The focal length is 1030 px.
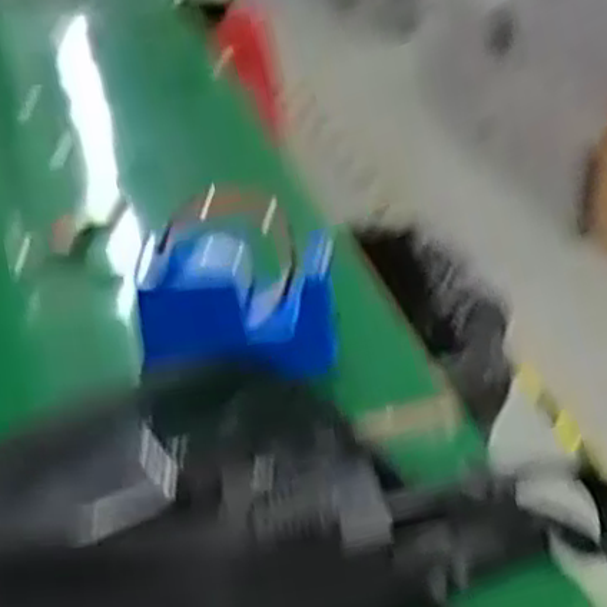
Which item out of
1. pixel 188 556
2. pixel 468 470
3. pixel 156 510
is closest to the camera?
pixel 188 556

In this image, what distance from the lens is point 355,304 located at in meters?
0.965

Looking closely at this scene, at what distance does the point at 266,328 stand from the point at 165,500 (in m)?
0.207

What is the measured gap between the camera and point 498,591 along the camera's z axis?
0.510m

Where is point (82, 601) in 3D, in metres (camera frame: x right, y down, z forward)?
(-0.103, 0.139, 0.465)

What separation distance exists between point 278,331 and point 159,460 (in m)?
0.200

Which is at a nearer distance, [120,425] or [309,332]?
[120,425]

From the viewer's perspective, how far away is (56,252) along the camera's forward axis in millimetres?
905

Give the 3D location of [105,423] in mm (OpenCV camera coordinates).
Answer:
(-105, 63, 536)

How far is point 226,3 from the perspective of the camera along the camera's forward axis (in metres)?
2.767

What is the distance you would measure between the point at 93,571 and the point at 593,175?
81.93 inches

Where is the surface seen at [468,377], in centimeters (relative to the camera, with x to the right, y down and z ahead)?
(17.2, 7.8, 108.0)

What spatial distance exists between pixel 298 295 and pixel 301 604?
0.260m

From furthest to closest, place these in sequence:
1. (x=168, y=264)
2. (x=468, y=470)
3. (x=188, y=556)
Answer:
(x=168, y=264)
(x=468, y=470)
(x=188, y=556)

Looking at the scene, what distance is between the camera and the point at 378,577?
1.551ft

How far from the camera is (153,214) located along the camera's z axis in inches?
68.88

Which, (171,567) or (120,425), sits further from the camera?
(120,425)

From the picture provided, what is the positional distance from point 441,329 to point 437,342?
4.0 cm

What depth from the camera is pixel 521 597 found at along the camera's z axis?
0.510 meters

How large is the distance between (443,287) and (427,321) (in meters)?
0.099

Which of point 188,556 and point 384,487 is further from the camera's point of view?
point 384,487

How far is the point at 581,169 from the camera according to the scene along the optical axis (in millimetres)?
2349

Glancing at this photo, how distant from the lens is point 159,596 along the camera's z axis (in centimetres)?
46.2
